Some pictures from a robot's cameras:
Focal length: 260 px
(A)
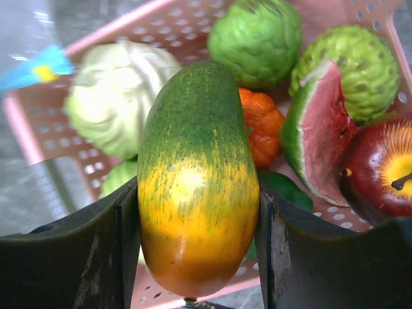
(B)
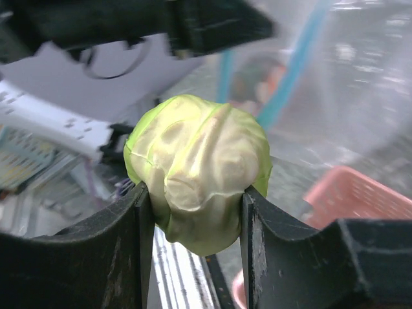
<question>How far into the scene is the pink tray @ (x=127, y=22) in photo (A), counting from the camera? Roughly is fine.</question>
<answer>7 inches</answer>
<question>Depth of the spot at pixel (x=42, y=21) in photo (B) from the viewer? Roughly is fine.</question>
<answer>8 inches</answer>
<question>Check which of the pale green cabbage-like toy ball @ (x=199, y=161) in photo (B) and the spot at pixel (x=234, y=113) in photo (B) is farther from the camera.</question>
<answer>the spot at pixel (x=234, y=113) in photo (B)</answer>
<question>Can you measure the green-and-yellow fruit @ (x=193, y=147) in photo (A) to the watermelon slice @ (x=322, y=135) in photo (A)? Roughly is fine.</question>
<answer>4 inches</answer>
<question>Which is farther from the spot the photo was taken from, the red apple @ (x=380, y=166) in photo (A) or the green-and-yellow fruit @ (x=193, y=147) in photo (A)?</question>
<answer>the red apple</answer>
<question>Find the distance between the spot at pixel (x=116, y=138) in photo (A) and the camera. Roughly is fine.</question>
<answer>7 inches</answer>
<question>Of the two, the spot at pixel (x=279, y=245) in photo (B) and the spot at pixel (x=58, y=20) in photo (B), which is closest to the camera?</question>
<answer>the spot at pixel (x=279, y=245) in photo (B)</answer>
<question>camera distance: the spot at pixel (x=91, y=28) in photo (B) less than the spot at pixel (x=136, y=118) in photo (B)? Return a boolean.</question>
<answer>true</answer>
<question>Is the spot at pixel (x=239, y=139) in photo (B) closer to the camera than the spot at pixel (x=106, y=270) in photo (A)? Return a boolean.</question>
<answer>false</answer>
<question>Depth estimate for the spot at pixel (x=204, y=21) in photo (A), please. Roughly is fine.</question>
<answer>8 inches</answer>
